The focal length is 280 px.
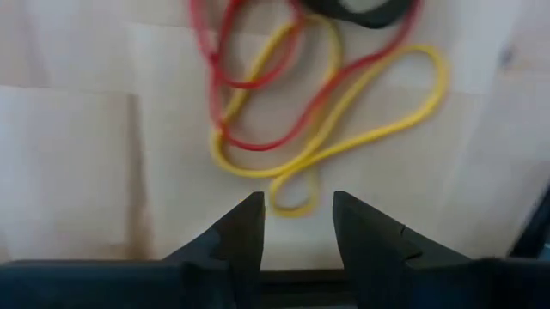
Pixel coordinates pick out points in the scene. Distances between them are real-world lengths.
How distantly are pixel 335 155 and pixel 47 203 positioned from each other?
0.12 metres

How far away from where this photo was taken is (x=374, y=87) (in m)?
0.10

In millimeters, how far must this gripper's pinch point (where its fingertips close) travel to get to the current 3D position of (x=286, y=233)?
28

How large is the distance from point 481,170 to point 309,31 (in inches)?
4.13

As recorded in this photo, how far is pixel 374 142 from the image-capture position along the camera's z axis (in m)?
0.12

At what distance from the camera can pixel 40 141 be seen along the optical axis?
0.10 meters

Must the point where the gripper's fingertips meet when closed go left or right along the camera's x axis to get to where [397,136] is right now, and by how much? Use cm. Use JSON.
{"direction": "right", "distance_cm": 4.0}

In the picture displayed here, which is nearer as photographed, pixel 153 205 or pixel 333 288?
pixel 153 205

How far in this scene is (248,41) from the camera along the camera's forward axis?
92mm

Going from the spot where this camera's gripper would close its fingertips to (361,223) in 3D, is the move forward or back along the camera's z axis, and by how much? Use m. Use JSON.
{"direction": "back", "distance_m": 0.030}

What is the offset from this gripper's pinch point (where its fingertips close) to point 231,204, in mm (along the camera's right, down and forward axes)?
(-29, 1, 10)

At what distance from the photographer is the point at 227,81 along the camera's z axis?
0.316ft

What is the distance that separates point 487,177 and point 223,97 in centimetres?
12.8

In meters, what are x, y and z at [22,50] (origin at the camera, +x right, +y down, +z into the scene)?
(-0.078, -0.033, 0.085)

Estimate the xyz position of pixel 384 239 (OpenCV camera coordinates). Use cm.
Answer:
(2.6, 2.0, 6.8)

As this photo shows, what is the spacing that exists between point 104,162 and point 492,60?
6.05 inches

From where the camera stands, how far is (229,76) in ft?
0.32

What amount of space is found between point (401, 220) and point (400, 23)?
0.09 meters

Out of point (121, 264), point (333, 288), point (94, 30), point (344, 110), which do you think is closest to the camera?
point (121, 264)

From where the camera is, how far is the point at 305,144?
11.1cm

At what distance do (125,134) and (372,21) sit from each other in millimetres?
93

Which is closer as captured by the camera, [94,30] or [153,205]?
[94,30]

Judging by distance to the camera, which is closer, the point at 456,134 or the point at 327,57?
the point at 327,57

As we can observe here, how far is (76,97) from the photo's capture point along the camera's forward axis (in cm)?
9.3

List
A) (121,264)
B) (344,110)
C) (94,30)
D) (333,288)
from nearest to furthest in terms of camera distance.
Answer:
(121,264), (94,30), (344,110), (333,288)

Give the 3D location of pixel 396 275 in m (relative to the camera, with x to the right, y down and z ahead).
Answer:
(0.027, 0.027, 0.062)

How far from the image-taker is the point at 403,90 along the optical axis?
0.352 ft
